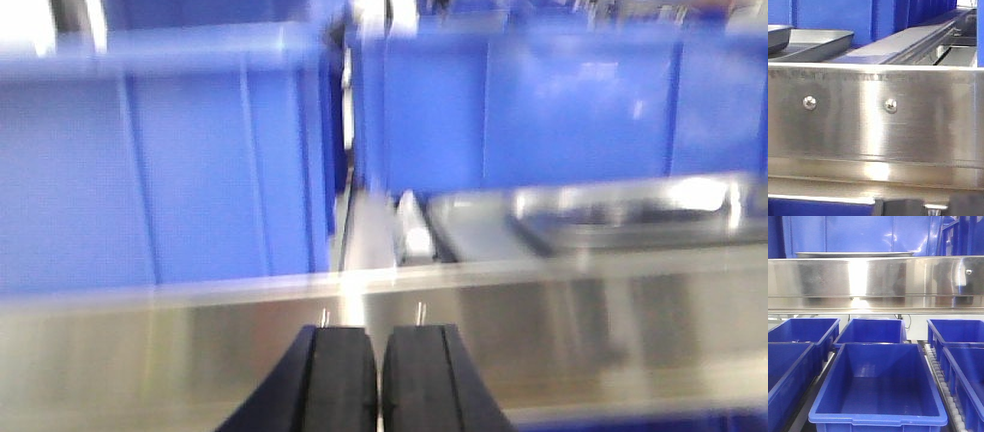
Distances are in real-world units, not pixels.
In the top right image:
So how far is the point at [893, 101] from the point at [945, 147]? No need to be exact. Reply in plain English.
Answer:
Close to 2 inches.
Estimate the camera's range to the point at [945, 147]. No need to be exact. Reply in plain English.
Answer:
The depth is 12 inches.
Okay, the point at [854, 26] versus the point at [828, 89]: which one's closer to the camera? Reply in plain English.
Answer:
The point at [828, 89] is the nearer one.
In this photo, does the point at [807, 38] lie less than 40 inches from the point the shot was taken from?
Answer:
yep
Length of the straight line joining the point at [828, 89] and the point at [786, 31]? No need to be exact. Reply in plain English.
Answer:
Roughly 7 inches in a straight line.
